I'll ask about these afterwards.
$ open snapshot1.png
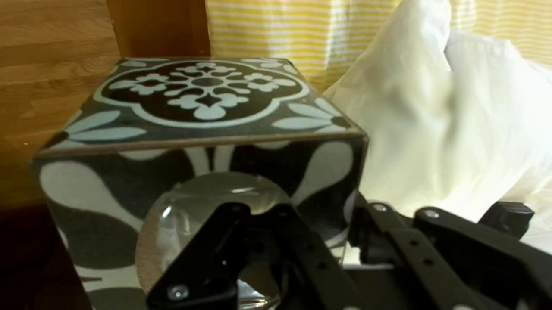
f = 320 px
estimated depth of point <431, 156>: 0.265 m
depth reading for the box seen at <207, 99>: 0.147 m
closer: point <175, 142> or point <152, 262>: point <175, 142>
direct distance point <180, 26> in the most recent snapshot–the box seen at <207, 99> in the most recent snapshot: 0.111 m
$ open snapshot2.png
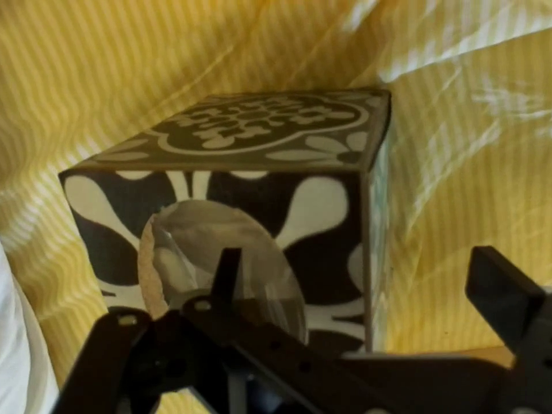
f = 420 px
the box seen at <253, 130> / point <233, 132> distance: 0.009 m
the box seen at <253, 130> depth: 0.169 m
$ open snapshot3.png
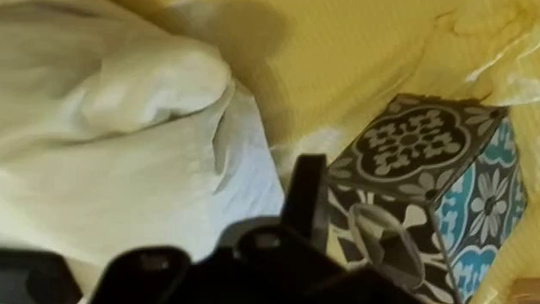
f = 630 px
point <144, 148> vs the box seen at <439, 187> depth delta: 0.082 m
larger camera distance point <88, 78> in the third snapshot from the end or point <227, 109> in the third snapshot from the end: point <88, 78> in the third snapshot from the end
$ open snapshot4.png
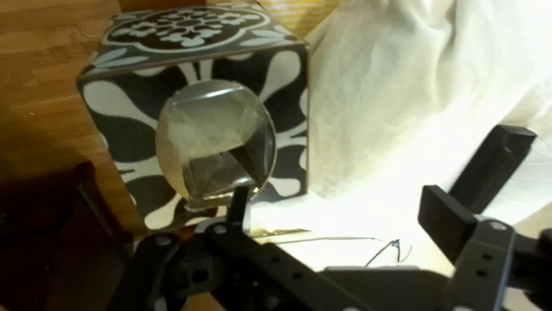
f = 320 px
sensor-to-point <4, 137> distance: 1.156 m
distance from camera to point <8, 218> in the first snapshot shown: 1.205 m
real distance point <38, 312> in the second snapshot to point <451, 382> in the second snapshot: 0.338 m
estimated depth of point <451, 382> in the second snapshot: 0.085 m
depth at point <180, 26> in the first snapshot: 0.228 m
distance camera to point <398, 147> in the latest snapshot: 0.289 m
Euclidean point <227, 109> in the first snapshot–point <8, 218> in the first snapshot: 1.487 m
